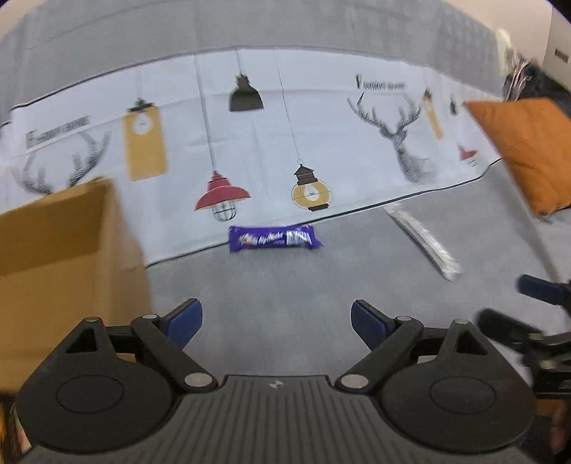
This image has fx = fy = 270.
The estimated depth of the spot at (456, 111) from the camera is twenty-two inches.
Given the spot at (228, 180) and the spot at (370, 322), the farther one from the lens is the spot at (228, 180).
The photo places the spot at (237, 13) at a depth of thirteen inches.
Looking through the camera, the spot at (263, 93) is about fifteen inches away.
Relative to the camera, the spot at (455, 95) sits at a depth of twenty-two inches.
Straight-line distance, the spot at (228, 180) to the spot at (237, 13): twelve inches.
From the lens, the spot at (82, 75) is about eleven inches away.
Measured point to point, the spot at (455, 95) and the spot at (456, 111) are two inches apart.
